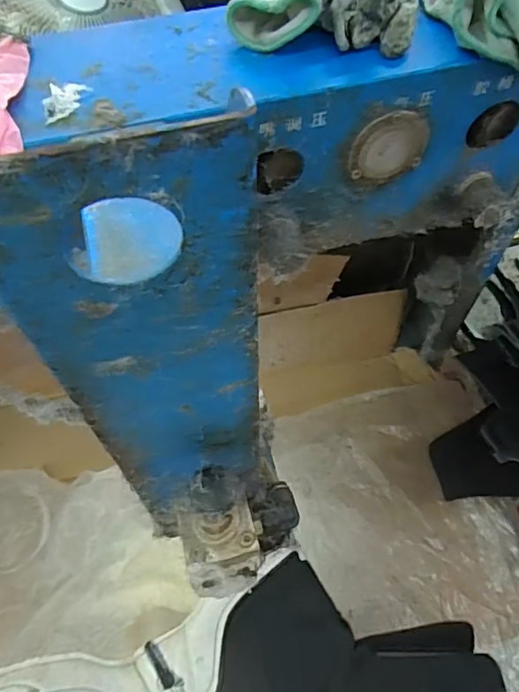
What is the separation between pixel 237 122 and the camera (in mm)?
95

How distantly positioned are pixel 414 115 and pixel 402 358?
442 mm

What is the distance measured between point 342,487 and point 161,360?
51.6 centimetres

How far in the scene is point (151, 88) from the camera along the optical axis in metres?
0.320

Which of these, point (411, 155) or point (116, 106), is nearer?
point (116, 106)

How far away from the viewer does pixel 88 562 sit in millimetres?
586

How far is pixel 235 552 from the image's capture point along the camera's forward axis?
25.1 centimetres

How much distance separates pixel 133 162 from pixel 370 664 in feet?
1.268

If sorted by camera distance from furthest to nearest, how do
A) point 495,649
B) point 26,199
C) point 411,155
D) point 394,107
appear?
point 495,649 → point 411,155 → point 394,107 → point 26,199

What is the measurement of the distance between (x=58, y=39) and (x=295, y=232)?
0.663 ft

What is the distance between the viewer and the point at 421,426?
2.246 ft

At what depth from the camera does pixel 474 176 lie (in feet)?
1.352

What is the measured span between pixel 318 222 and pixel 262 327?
0.232 metres

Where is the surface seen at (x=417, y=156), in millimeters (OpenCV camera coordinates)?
(113, -136, 382)

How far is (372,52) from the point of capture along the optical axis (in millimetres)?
336

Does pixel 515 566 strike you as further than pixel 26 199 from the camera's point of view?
Yes

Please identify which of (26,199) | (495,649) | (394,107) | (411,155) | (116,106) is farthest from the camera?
(495,649)

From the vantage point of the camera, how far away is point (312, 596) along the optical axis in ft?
1.284

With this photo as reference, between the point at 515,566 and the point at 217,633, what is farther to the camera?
the point at 515,566

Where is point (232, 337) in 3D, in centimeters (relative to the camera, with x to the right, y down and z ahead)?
(-0.8, -0.2, 15.3)

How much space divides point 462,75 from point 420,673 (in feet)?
1.300

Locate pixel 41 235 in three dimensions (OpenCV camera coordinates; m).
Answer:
(-0.043, -0.022, 0.104)

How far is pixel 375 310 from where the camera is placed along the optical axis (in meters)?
0.658
